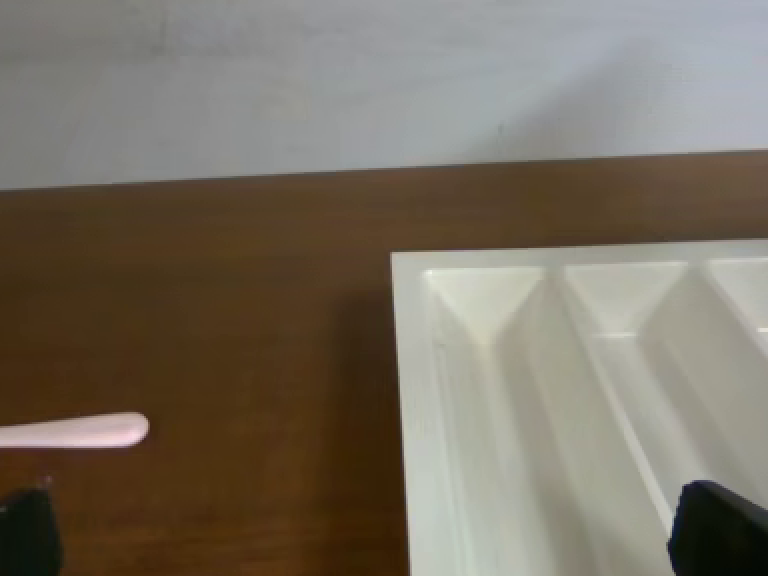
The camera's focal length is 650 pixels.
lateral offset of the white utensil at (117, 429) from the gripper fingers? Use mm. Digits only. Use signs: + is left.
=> 133
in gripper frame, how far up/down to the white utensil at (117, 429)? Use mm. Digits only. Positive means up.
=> -143
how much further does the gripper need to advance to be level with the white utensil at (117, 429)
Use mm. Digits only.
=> 202
